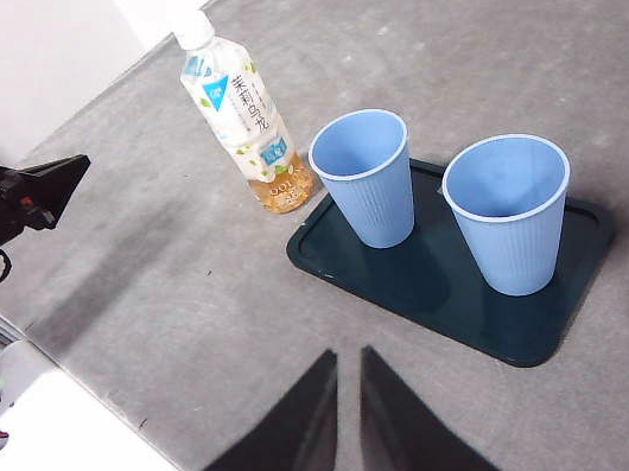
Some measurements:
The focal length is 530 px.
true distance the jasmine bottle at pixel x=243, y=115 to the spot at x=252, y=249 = 14.8 centimetres
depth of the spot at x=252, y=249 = 55.3 centimetres
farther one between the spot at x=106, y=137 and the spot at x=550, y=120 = the spot at x=106, y=137
